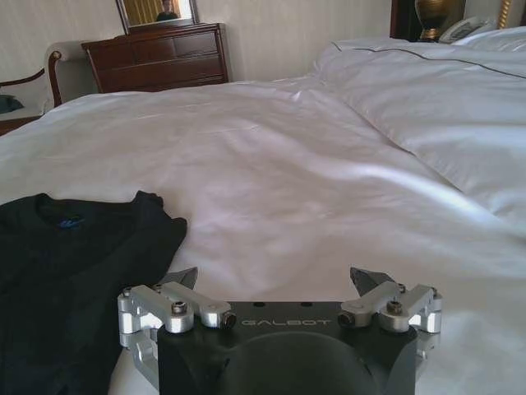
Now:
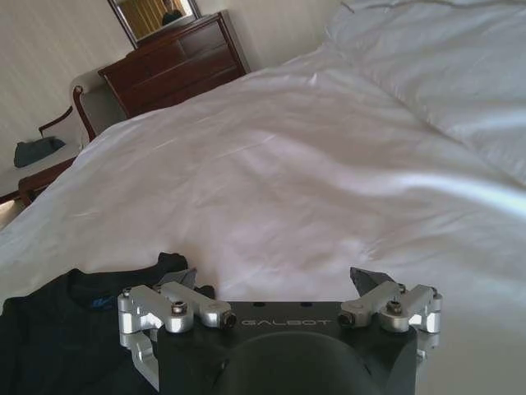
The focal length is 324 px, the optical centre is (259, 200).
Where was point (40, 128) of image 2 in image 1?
[1, 84]
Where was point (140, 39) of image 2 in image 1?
[133, 26]
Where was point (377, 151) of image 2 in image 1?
[344, 150]
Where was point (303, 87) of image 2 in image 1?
[287, 99]
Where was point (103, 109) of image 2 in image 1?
[76, 82]
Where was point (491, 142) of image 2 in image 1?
[431, 151]
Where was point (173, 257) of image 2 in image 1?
[150, 197]
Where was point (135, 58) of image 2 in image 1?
[124, 41]
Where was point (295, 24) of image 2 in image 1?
[284, 55]
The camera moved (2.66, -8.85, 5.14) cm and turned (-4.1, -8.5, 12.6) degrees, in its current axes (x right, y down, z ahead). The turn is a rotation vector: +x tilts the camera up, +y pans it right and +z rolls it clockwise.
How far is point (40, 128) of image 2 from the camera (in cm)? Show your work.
Match in image 1: (1, 84)
Lens distortion: small
Without the rotation = (1, 84) rotated by (4.1, 8.5, -12.6) degrees = (48, 121)
Shift in x = 48 − 40 = 8 px, too small to triangulate
Depth by eye ≈ 337.2 cm
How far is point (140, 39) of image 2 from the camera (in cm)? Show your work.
Match in image 1: (133, 26)
Lens distortion: small
Without the rotation = (133, 26) rotated by (4.1, 8.5, -12.6) degrees = (146, 32)
Shift in y = 32 − 39 = -7 px, too small to triangulate
Depth by eye ≈ 295.2 cm
